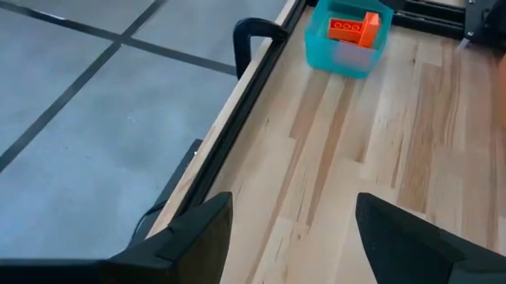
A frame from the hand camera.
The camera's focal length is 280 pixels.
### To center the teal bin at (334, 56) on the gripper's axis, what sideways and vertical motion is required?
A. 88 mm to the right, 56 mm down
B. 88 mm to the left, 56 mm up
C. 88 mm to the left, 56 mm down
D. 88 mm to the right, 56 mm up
D

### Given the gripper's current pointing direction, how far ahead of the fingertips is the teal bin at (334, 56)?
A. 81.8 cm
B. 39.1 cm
B

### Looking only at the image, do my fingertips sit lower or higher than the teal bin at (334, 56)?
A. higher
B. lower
B

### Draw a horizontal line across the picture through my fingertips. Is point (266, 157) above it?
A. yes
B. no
A

